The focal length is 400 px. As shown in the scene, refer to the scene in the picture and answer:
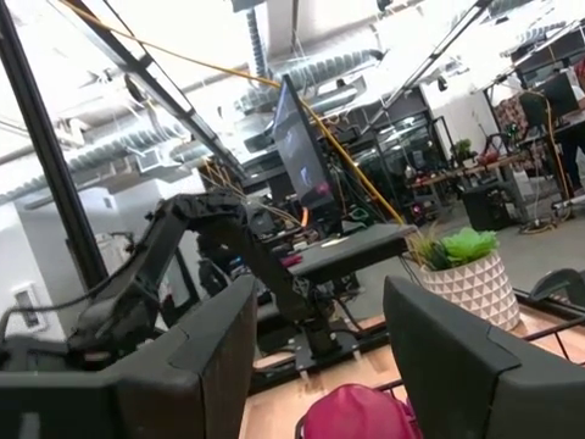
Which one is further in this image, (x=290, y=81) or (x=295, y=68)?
(x=295, y=68)

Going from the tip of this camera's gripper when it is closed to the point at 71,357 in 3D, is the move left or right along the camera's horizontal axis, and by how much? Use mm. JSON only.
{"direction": "left", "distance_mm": 216}

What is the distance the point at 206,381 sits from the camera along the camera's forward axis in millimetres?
62

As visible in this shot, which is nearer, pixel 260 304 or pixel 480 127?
pixel 260 304

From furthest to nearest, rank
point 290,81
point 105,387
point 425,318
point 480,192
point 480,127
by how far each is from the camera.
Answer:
point 480,127
point 480,192
point 290,81
point 425,318
point 105,387

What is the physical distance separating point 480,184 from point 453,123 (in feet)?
3.277

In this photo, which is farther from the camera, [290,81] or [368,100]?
[368,100]

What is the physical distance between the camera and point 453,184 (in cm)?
542.5

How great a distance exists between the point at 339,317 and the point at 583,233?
3.628 metres

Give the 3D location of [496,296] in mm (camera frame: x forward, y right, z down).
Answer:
(627, 325, 123)

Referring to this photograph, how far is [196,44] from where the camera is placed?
3824 millimetres

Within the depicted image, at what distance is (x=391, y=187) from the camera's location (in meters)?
5.603

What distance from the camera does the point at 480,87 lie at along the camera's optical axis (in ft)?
17.289

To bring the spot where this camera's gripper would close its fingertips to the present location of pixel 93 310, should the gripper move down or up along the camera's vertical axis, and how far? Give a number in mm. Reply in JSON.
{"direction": "down", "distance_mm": 78}

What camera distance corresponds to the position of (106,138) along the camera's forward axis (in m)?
4.413

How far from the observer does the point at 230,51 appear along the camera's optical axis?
4.106 metres

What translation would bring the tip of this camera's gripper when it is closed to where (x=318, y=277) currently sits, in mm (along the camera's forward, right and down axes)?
(973, 62, 139)

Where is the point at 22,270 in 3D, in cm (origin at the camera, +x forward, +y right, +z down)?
(477.2, -332.0, 62.2)

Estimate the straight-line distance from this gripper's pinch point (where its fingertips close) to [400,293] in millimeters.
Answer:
23

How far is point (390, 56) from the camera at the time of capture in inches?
187.08

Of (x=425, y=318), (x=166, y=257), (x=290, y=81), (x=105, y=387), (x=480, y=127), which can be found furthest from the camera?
(x=480, y=127)

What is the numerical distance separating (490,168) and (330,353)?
472.4 centimetres

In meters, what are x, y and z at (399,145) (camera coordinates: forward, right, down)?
(5.578, 1.501, -1.039)

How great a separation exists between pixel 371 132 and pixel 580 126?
8.057 feet

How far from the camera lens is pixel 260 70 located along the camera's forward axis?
4.317 meters

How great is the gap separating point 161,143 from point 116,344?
4.713 meters

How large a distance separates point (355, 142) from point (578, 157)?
2605 millimetres
